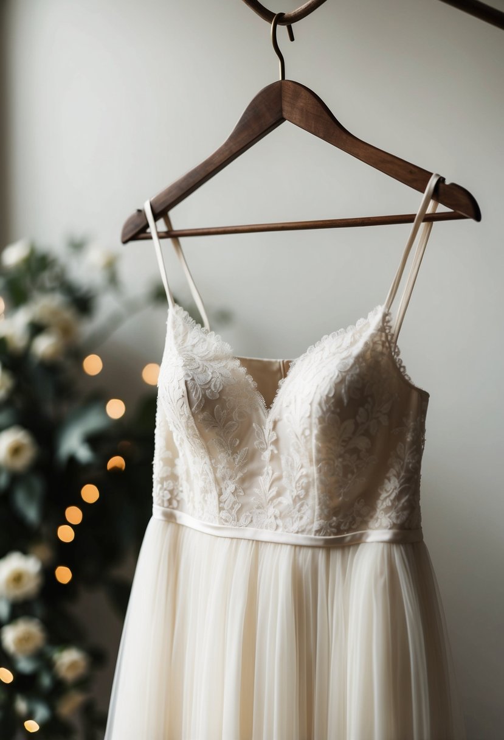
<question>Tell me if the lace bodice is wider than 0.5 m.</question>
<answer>Nope</answer>
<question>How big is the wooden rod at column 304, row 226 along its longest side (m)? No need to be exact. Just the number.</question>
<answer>0.42</answer>
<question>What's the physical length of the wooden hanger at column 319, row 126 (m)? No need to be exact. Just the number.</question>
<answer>0.41</answer>
